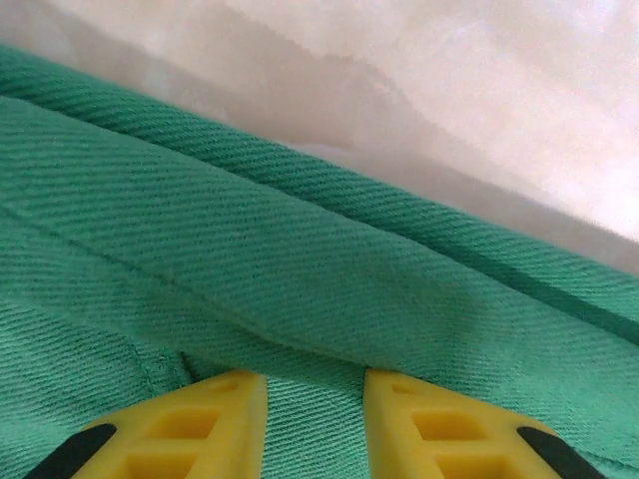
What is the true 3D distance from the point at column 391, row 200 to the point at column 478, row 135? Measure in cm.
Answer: 2.3 centimetres.
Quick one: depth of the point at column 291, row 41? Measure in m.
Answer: 0.075 metres.
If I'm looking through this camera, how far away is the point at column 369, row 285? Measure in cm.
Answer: 8.1 centimetres.
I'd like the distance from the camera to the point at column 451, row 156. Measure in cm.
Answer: 8.3 centimetres.
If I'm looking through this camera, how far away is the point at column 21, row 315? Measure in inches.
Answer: 3.3 inches.
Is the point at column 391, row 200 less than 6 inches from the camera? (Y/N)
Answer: Y.
